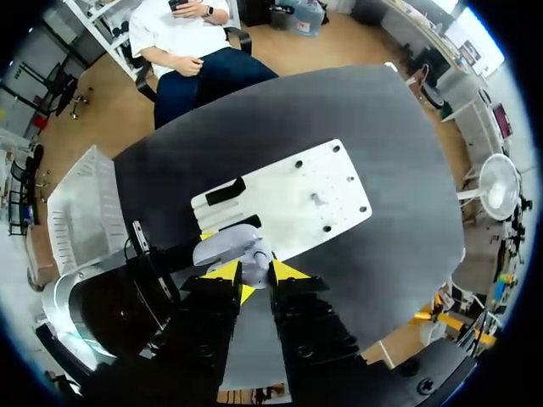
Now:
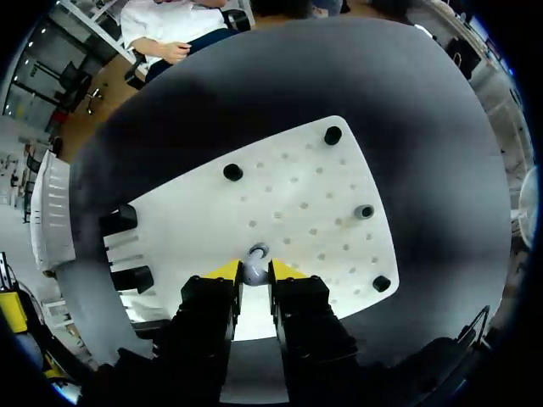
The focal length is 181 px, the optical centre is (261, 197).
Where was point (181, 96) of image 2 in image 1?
[253, 119]
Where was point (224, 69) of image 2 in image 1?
[277, 106]
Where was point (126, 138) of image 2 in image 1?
[208, 141]
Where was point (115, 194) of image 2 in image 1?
[204, 179]
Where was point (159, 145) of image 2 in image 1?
[245, 148]
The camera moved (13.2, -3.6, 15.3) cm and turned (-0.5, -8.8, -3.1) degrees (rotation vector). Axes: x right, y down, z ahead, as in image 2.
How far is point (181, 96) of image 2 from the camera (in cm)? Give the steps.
In image 1: (253, 119)
Lens distortion: too large to triangulate
Estimated depth ~ 16.7 cm
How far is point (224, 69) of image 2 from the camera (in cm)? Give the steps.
In image 1: (277, 106)
Lens distortion: too large to triangulate
Estimated depth ~ 16.2 cm
